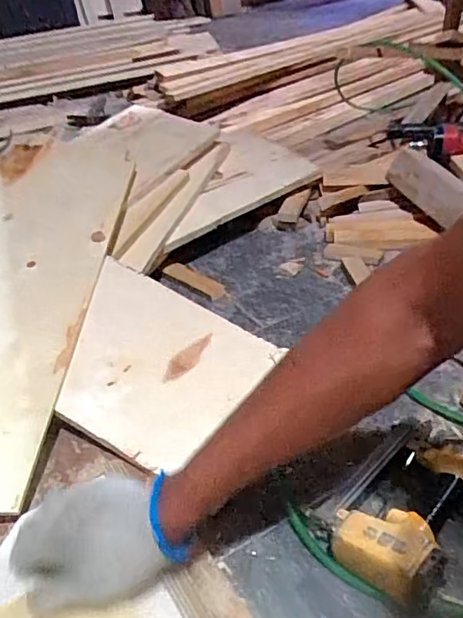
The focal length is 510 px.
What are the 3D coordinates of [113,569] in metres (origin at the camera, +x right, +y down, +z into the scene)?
(-0.090, 0.199, 0.372)

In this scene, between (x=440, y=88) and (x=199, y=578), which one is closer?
(x=199, y=578)

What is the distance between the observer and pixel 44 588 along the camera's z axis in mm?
381

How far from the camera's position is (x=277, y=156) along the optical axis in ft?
3.762

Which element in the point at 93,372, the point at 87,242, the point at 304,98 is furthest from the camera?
the point at 304,98

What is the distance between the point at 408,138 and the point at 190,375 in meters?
0.730

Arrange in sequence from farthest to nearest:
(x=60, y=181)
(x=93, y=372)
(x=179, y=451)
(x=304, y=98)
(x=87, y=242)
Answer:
(x=304, y=98) → (x=60, y=181) → (x=87, y=242) → (x=93, y=372) → (x=179, y=451)

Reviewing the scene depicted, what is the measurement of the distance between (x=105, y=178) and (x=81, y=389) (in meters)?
0.476

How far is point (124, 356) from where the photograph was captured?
0.644 m

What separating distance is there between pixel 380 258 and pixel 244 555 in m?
0.617

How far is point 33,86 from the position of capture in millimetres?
2211

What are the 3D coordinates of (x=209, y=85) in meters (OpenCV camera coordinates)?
(-0.059, -0.630, 1.587)

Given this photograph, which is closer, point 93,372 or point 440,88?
point 93,372

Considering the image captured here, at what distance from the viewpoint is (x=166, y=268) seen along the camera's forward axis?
936 mm

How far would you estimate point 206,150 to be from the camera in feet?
3.546

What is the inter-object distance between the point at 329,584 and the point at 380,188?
845mm

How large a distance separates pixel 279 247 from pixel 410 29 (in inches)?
73.59

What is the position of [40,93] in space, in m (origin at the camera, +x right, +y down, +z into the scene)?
(-0.751, -0.834, 2.195)

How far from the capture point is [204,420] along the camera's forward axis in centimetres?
58.1

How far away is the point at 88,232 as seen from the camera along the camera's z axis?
81.3cm

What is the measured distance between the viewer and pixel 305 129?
60.71 inches

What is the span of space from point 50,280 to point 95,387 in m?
0.196

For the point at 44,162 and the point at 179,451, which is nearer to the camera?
the point at 179,451
